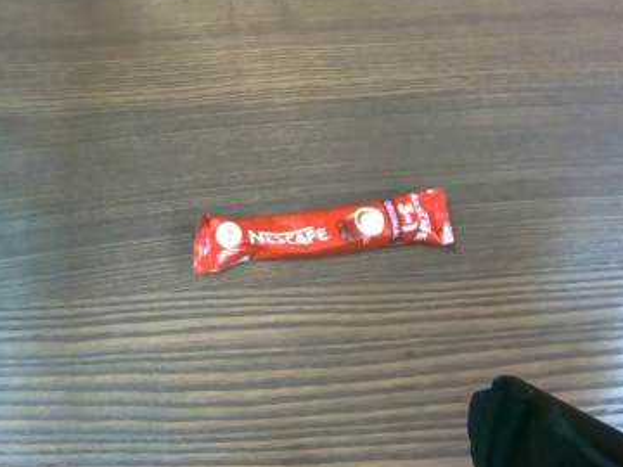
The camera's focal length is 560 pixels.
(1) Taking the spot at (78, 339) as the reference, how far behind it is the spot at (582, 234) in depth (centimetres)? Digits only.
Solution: 7.7
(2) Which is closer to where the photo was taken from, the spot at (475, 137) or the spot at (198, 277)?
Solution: spot at (198, 277)
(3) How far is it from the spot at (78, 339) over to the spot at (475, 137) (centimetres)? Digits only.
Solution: 27.5
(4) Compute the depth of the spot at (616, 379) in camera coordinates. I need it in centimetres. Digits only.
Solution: 35.4
